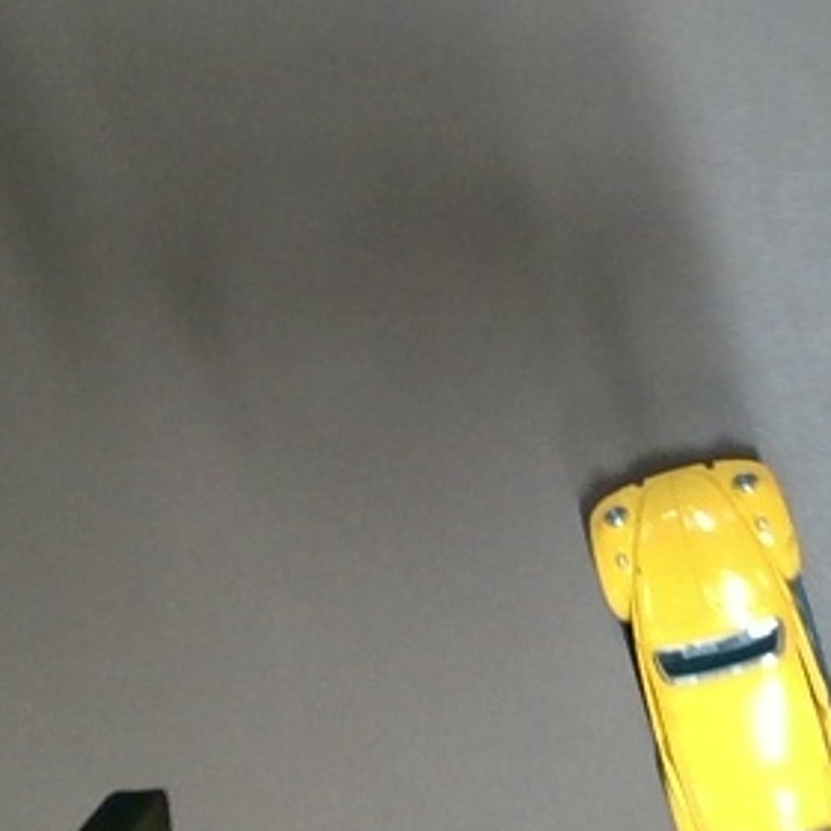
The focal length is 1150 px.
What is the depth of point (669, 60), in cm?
27.4
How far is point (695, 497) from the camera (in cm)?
26.1
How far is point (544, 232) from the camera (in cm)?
28.0
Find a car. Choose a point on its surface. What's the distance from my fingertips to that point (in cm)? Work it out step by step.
Where the fingertips would meet: at (516, 799), depth ≈ 16.4 cm
Car: at (725, 678), depth ≈ 24.8 cm
Forward = object depth - fingertip depth = 24.8 - 16.4 = 8.4 cm
Right of the fingertips ≈ 4.0 cm
Down from the fingertips ≈ 0.4 cm
Straight-line distance = √(forward² + right² + down²) = √(8.4² + 4.0² + 0.4²) = 9.3 cm
